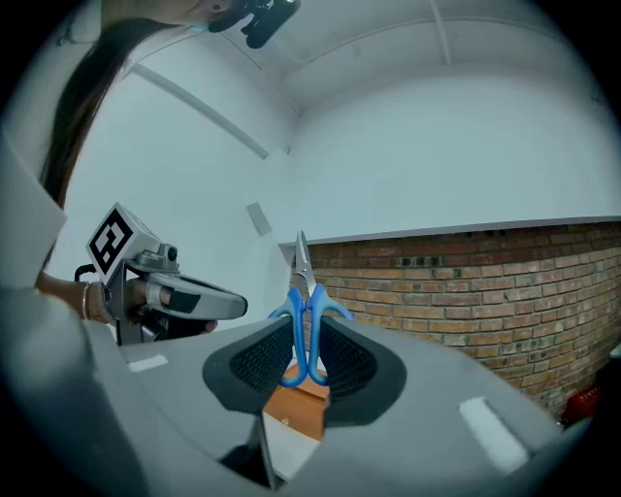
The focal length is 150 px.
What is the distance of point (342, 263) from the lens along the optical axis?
83.6cm

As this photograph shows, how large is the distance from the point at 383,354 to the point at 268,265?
0.912 m

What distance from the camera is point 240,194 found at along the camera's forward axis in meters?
0.926

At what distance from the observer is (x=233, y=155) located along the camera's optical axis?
2.918ft

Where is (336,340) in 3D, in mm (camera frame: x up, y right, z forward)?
(-60, 17, 82)

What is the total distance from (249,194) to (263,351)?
109.0 cm

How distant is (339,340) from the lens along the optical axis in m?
0.080

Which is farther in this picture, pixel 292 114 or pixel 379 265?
pixel 292 114

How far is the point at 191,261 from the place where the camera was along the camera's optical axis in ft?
2.190

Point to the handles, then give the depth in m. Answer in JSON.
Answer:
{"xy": [314, 338], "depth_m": 0.102}

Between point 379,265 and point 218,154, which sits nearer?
point 379,265

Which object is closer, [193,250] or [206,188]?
[193,250]

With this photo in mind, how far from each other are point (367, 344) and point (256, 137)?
4.531 feet

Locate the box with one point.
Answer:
(300, 409)

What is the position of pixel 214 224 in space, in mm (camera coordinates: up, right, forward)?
(125, -572, 787)

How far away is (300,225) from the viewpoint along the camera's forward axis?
2.968 feet

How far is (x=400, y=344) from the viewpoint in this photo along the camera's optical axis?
0.058m

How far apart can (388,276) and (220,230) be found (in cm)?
98.1

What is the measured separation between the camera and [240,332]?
0.073 m
